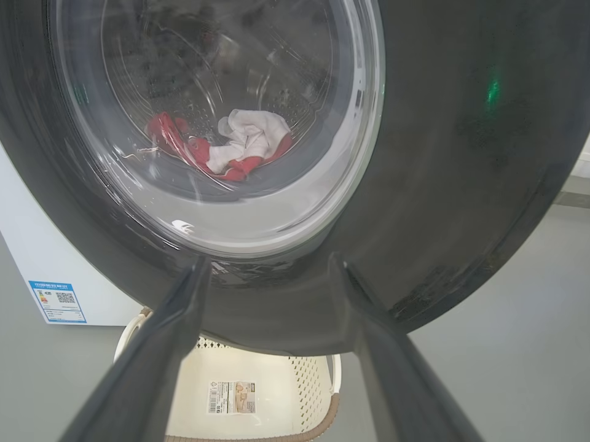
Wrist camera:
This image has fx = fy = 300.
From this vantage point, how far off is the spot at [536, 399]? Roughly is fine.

24 inches

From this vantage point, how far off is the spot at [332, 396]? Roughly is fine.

16 inches

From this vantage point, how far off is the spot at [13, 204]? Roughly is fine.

14 inches

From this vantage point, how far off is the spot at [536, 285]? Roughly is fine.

34 inches

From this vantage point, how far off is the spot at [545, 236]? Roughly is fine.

42 inches

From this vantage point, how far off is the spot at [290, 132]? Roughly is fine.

17 inches

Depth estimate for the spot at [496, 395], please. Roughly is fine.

23 inches

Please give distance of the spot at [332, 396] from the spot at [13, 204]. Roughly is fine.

19 inches

